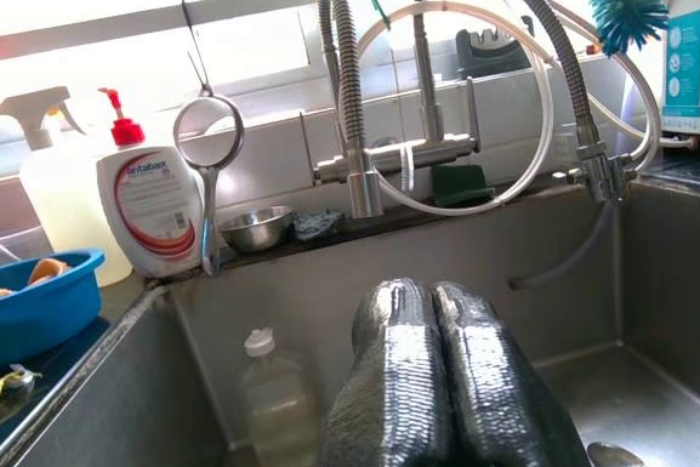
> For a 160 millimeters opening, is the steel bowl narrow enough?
yes
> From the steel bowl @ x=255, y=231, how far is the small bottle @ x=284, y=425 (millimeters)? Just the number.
209
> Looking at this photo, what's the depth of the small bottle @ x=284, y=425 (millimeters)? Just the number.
510
